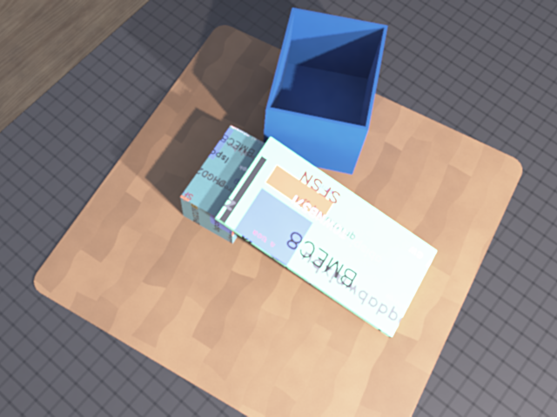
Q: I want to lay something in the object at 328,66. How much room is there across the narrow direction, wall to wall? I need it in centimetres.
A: 7.5
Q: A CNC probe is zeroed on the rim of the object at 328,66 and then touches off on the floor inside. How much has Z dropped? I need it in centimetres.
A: 7.3
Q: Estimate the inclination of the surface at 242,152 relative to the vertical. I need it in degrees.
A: 90
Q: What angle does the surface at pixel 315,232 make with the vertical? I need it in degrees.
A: 75
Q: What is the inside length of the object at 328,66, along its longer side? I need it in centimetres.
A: 9.7
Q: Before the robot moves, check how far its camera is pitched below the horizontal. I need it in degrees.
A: 66
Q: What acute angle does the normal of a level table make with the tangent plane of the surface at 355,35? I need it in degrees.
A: 0
